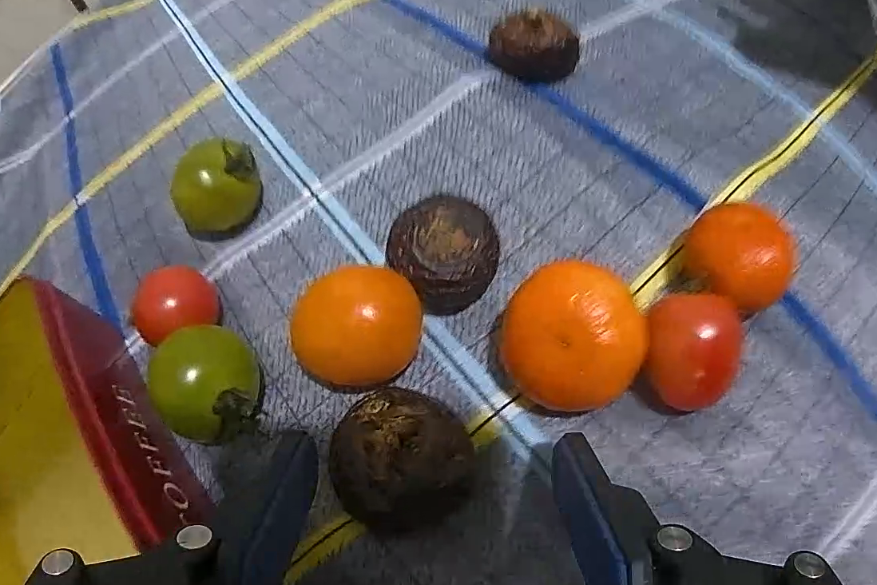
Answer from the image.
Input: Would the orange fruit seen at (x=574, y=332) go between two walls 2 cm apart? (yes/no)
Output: No.
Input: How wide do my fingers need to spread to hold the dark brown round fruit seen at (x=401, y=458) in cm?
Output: 3.8
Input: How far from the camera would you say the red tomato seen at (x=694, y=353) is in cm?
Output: 11.3
